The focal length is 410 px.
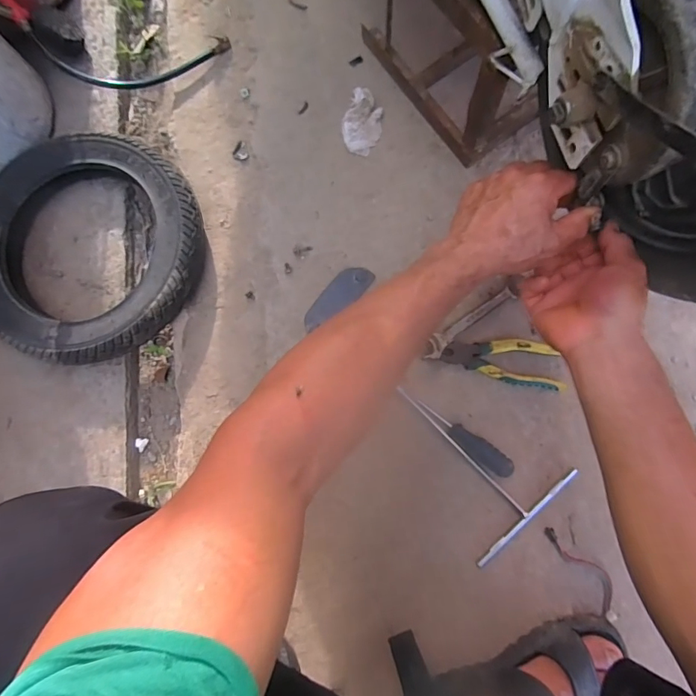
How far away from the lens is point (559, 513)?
562 millimetres

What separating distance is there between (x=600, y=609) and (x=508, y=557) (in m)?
0.131

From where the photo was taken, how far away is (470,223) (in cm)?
35.6

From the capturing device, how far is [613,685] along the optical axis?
398 mm

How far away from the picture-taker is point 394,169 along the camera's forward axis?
640 millimetres

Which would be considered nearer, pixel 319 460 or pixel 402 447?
pixel 319 460

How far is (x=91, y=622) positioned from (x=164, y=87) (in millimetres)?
860

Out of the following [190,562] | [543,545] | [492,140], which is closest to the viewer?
[190,562]

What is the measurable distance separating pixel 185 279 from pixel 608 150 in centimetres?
53.1

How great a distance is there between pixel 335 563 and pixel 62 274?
63.4 centimetres

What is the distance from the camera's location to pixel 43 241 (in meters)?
0.679

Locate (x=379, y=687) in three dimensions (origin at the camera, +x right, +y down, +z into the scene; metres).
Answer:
(0.043, 0.467, 0.558)

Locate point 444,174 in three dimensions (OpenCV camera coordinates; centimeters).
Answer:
(15.1, -27.2, 63.3)

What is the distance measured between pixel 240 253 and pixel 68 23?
49.8cm

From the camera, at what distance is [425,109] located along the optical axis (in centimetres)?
64.8

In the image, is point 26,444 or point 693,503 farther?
point 26,444

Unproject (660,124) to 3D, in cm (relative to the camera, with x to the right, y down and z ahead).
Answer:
(19.3, -13.8, 25.0)

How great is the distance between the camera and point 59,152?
0.650 meters

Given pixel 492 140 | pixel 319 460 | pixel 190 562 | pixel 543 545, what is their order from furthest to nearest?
pixel 492 140 → pixel 543 545 → pixel 319 460 → pixel 190 562

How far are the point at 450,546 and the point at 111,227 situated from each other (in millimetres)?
734

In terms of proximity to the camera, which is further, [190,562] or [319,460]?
[319,460]

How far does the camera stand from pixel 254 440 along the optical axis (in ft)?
0.813

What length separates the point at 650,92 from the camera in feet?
0.877
